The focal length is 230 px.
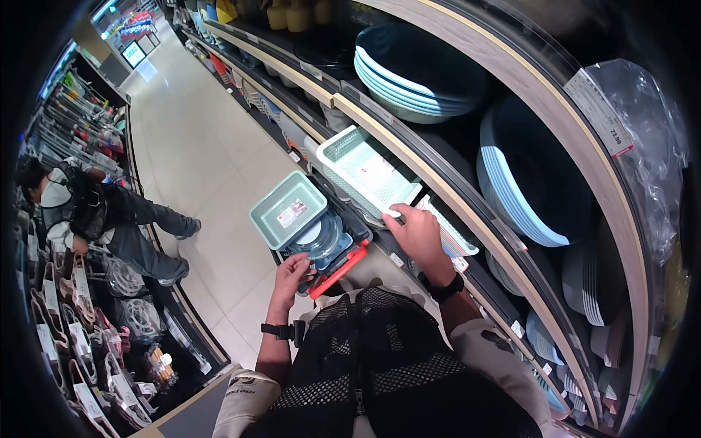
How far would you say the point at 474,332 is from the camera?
30.0 centimetres

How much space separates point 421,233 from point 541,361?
1.022 metres

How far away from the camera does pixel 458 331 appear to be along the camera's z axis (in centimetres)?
33.8

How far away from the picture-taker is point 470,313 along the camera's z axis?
0.371 m

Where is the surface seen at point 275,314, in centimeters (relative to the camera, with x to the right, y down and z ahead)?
(-18.5, 22.3, 46.3)

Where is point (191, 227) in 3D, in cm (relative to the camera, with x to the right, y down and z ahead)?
(-129.1, 7.5, 142.8)

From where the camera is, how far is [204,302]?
138.1 centimetres

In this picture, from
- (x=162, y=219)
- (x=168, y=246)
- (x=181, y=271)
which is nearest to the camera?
(x=162, y=219)

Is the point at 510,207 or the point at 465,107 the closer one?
the point at 510,207

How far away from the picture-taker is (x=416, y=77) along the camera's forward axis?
1.415 feet

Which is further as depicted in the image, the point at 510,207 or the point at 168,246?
the point at 168,246

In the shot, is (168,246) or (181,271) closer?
(181,271)

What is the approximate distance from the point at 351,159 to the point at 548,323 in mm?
703

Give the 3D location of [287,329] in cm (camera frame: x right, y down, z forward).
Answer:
(-16.1, 26.6, 47.1)

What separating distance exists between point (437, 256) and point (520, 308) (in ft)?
2.211

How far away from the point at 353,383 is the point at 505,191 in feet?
1.136

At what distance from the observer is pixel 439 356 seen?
0.865ft

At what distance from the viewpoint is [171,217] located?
1.187 metres

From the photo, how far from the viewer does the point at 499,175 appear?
0.288 m

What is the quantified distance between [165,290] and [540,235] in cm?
202.5

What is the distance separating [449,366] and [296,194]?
3.200 ft

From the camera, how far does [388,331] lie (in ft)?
1.255

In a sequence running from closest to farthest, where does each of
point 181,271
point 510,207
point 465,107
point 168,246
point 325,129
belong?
point 510,207 < point 465,107 < point 325,129 < point 181,271 < point 168,246
